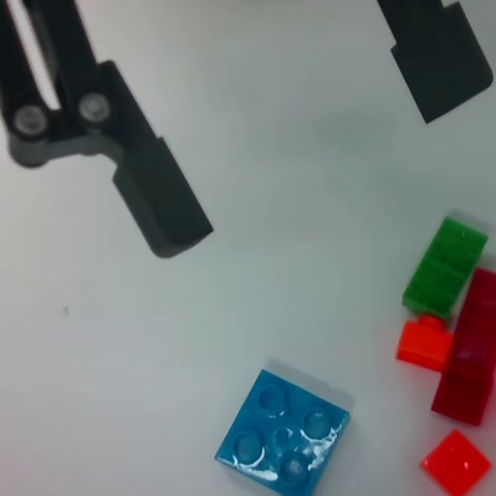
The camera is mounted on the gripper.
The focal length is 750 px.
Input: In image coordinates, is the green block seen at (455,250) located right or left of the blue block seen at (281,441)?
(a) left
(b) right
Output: b
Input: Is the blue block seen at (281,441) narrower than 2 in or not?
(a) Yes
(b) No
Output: a
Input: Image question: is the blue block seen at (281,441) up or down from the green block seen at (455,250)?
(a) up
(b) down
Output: b
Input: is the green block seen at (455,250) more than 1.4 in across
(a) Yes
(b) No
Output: b
